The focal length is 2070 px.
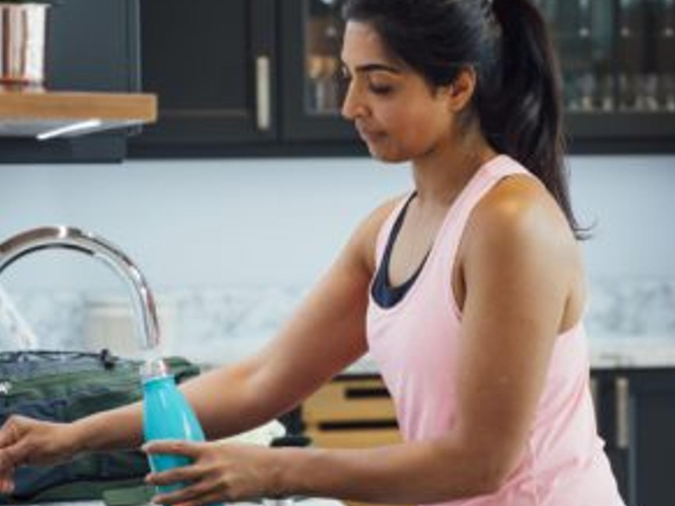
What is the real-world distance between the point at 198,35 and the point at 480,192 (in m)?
2.82

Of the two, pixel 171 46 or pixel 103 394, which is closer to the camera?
pixel 103 394

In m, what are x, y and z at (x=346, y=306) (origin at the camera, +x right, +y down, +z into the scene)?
(0.01, 0.06, 2.46)

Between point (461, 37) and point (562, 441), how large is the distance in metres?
0.43

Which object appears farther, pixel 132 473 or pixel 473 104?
pixel 132 473

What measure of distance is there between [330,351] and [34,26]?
21.6 inches

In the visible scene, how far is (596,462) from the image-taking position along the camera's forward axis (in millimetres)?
2189

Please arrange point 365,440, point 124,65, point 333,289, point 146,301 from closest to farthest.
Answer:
point 146,301
point 333,289
point 124,65
point 365,440

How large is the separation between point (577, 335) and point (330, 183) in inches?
123

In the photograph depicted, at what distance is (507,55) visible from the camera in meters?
2.23

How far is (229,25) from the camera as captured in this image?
4.86 metres

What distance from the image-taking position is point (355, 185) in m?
5.27

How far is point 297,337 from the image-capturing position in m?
2.48

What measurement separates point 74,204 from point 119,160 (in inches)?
56.1

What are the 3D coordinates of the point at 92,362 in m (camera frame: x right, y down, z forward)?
(-0.33, 0.15, 2.83)

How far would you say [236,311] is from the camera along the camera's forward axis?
519cm

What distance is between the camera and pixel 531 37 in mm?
2230

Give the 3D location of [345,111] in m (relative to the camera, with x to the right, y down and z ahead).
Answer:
(0.01, -0.15, 2.13)

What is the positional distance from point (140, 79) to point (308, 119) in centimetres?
97

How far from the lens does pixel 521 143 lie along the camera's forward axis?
2.23 m

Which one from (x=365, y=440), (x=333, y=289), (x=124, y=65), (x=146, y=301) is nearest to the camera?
(x=146, y=301)

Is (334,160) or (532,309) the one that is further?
(334,160)

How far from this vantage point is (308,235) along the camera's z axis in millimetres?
5262
